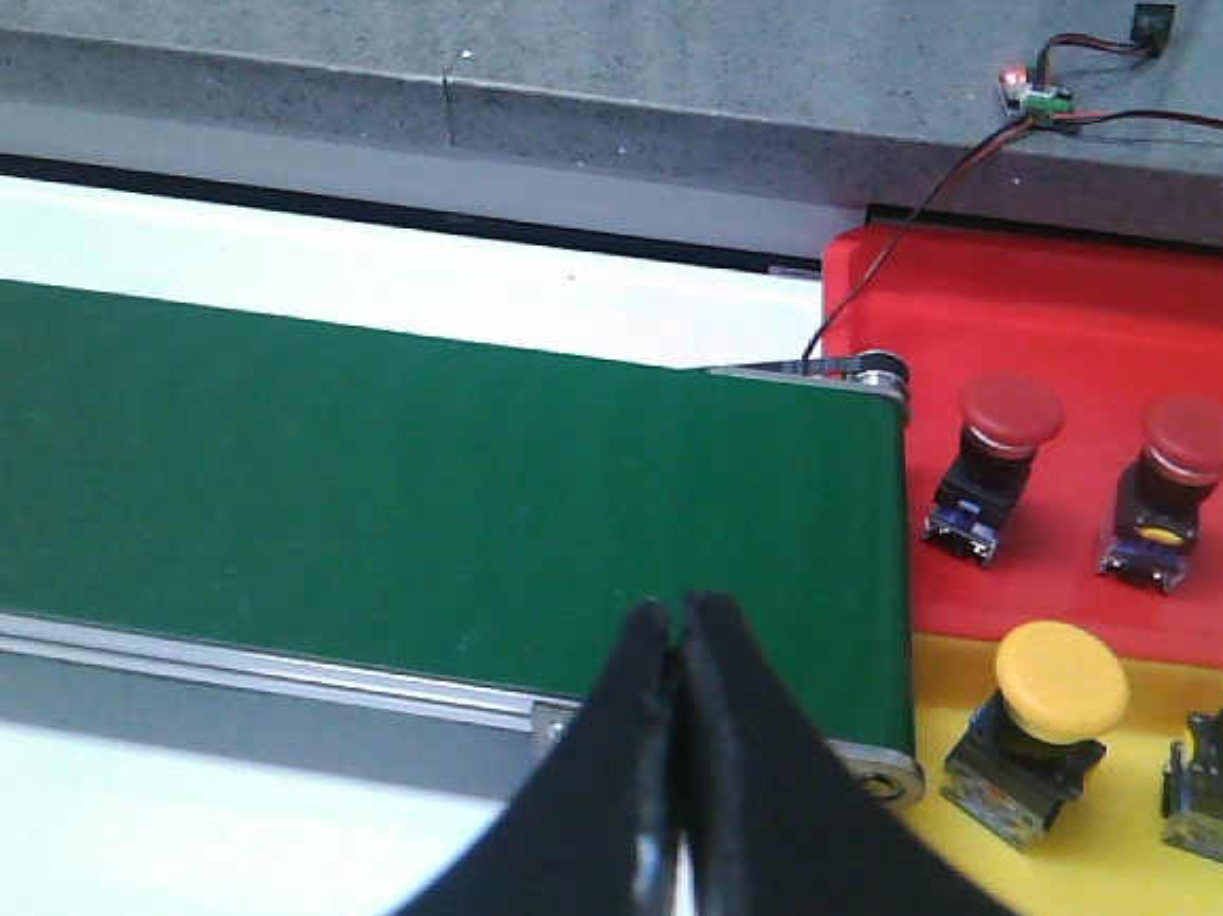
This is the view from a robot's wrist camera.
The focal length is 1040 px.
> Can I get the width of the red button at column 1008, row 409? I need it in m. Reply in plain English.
0.036 metres or so.
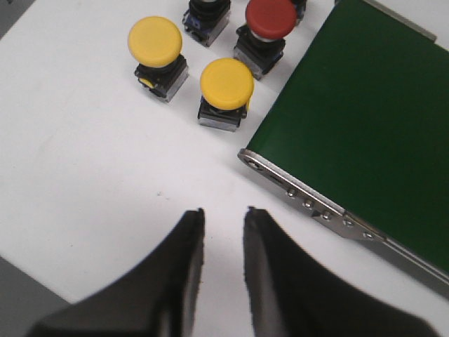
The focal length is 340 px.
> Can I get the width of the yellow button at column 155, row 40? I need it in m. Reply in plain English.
0.037 metres or so.
